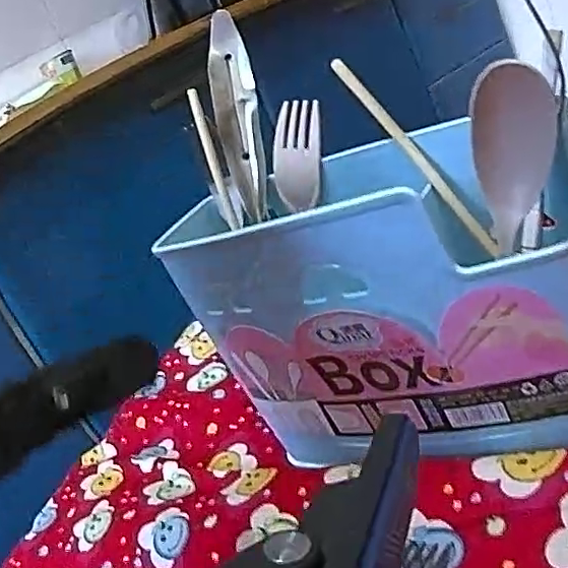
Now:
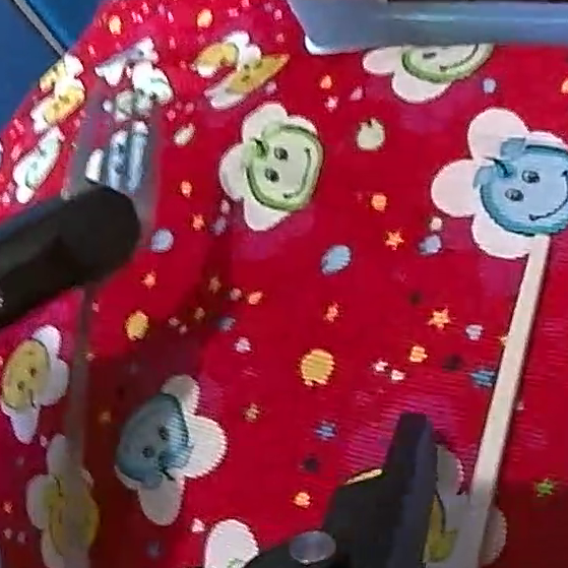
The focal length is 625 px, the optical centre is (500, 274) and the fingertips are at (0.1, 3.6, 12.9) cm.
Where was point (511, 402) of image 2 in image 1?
out of view
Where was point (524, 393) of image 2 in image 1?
out of view
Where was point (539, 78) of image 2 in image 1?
[430, 484]
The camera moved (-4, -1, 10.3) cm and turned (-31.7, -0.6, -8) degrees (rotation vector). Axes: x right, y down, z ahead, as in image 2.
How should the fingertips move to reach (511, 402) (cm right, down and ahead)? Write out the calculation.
In image 1: out of view, so can't triangulate
Depth by eye ≈ 13.0 cm
Right of the camera = (x - centre x) × depth / focal length = (511 - 500) × 13.0 / 625 = 0.2 cm
Down from the camera = (y - centre y) × depth / focal length = (402 - 274) × 13.0 / 625 = 2.7 cm
From the fingertips = (right, down, depth) - fingertips = (0.2, 2.7, 13.0) - (0.1, 3.6, 12.9) = (0.1, -0.9, 0.1) cm
If I closed now, would that point be between the fingertips? yes
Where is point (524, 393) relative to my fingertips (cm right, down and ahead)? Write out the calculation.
In image 1: out of view, so can't triangulate
Depth by eye ≈ 13.1 cm
Right of the camera = (x - centre x) × depth / focal length = (524 - 500) × 13.1 / 625 = 0.5 cm
Down from the camera = (y - centre y) × depth / focal length = (393 - 274) × 13.1 / 625 = 2.5 cm
From the fingertips = (right, down, depth) - fingertips = (0.5, 2.5, 13.1) - (0.1, 3.6, 12.9) = (0.4, -1.1, 0.2) cm
If I closed now, would that point be between the fingertips? maybe
